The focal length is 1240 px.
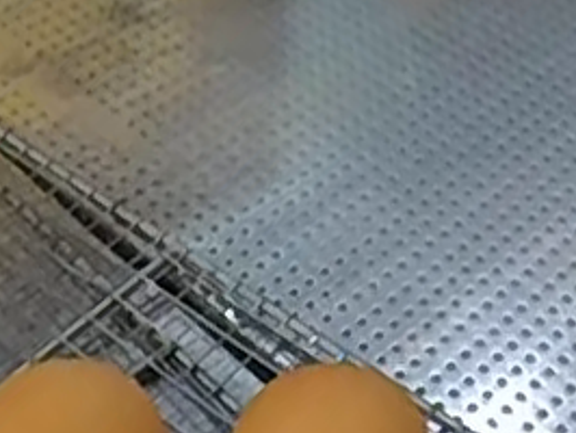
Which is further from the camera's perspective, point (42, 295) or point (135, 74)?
point (135, 74)

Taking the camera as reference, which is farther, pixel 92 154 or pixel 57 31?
pixel 57 31

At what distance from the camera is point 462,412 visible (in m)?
0.681

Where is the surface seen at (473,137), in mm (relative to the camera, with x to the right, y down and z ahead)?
(129, -55, 859)

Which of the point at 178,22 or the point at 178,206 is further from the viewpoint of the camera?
the point at 178,22

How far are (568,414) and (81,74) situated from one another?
413 millimetres

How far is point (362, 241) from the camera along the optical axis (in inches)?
30.51

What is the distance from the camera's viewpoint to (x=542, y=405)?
0.686 metres

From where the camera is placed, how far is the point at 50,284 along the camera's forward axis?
0.739 metres

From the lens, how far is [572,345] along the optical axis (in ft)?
2.364

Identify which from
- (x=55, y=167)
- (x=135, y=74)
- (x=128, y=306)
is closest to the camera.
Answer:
(x=128, y=306)

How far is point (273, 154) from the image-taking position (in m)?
0.832

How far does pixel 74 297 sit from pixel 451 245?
0.771 ft

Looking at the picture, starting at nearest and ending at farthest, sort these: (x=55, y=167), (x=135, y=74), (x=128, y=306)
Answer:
(x=128, y=306) → (x=55, y=167) → (x=135, y=74)

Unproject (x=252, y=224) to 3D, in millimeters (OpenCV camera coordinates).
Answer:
(-22, 5, 783)

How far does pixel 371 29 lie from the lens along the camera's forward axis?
94.3 cm

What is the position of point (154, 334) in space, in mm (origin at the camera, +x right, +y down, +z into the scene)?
(-76, 67, 706)

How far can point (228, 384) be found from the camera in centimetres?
69.9

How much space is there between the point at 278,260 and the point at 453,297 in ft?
0.359

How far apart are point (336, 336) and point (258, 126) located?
198 mm

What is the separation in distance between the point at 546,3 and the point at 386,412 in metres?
0.461

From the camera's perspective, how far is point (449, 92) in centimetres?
90.0

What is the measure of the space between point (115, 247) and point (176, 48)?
212mm
